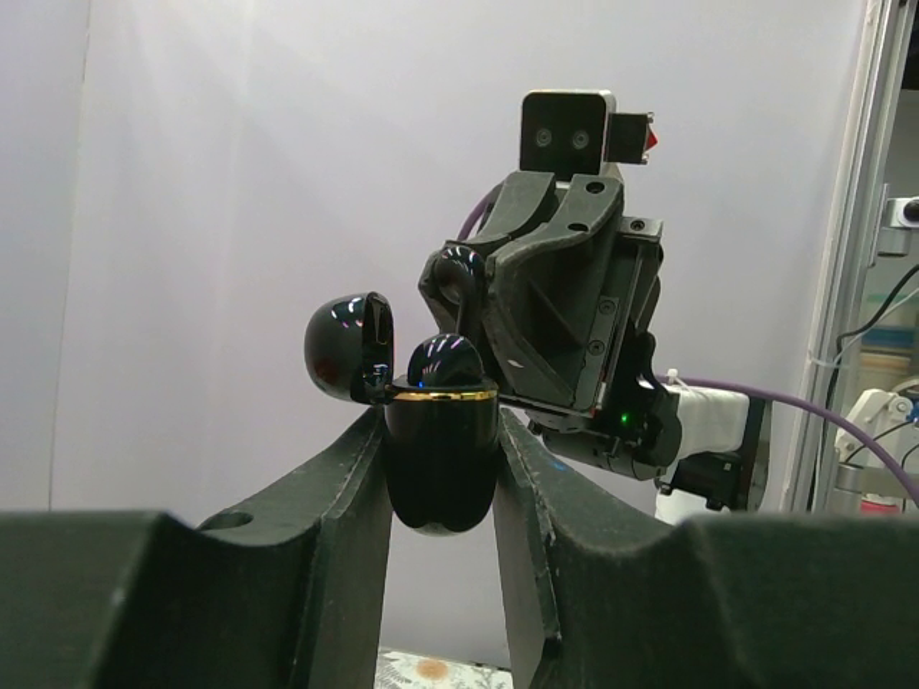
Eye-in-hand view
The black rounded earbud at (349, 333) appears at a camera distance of 10 centimeters.
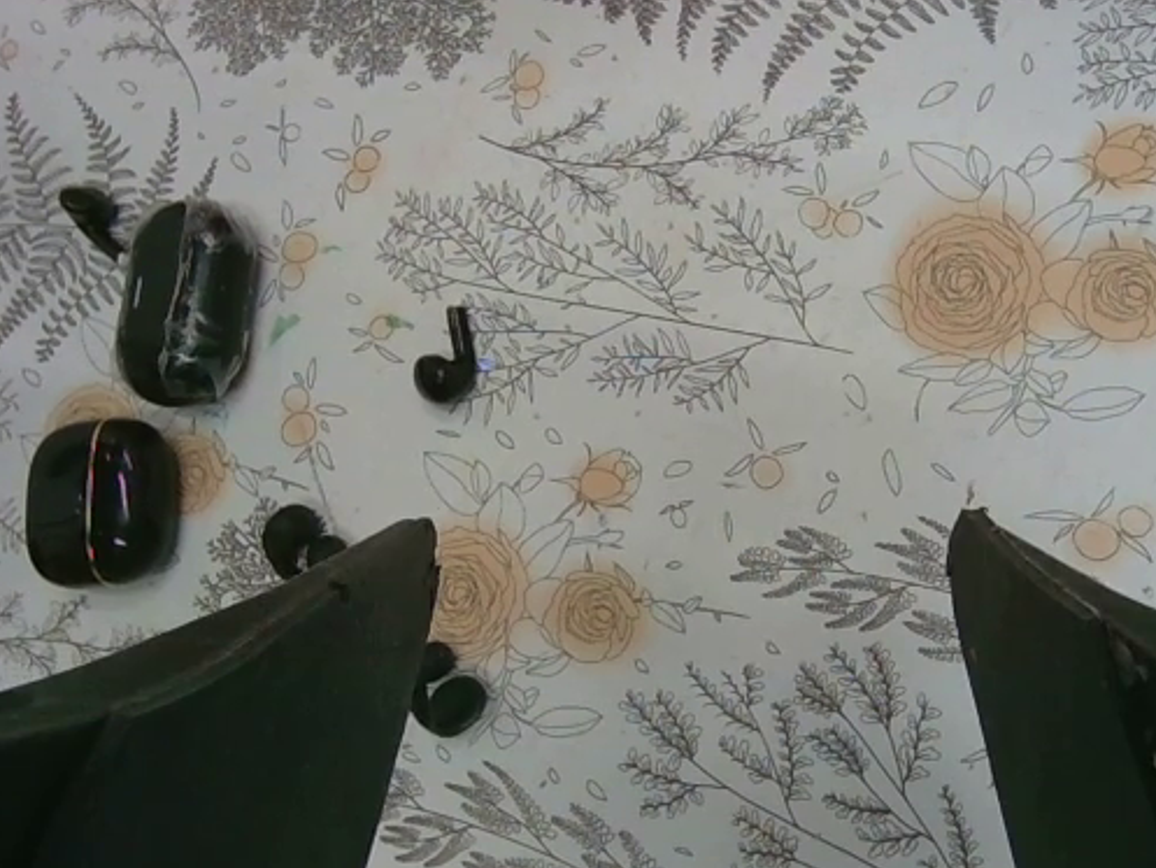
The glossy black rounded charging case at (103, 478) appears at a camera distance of 28 centimeters.
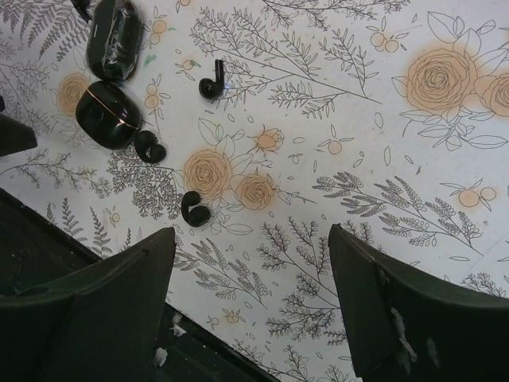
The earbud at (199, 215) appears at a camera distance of 23 centimeters.
